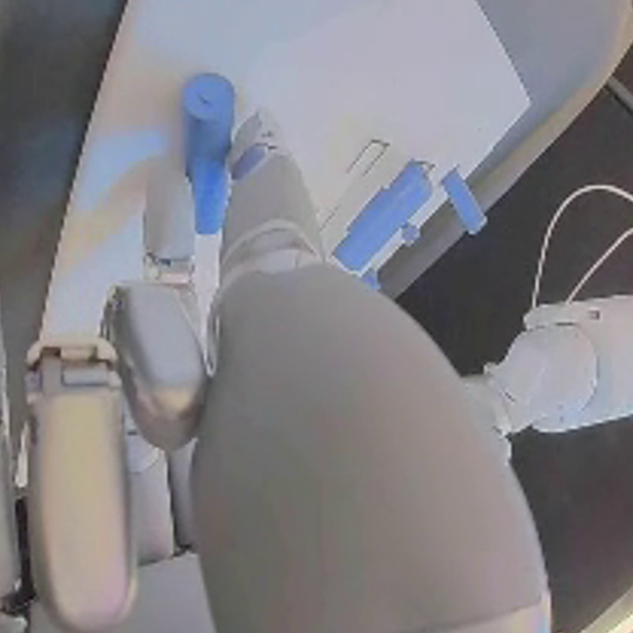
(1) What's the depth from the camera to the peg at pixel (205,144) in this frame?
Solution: ~0.101m
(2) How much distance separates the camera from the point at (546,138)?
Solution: ~0.599m
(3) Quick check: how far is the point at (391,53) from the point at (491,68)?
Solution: ~0.111m
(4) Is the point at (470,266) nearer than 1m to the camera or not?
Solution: yes
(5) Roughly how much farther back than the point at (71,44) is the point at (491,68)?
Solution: ~0.148m
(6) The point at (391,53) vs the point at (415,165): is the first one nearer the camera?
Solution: yes
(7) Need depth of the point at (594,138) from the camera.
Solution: ~0.654m
